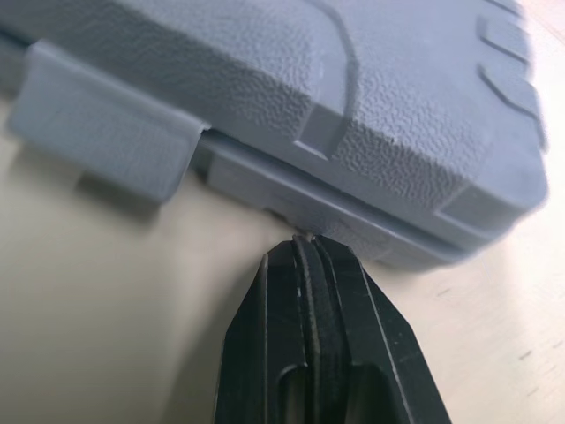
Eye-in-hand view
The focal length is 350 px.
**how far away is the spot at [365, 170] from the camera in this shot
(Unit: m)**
0.072 m

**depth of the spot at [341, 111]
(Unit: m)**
0.064 m

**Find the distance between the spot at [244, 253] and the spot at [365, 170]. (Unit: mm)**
39 mm

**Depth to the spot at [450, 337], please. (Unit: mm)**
101 mm

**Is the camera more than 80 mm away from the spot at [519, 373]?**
Yes

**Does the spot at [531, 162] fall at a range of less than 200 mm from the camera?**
Yes

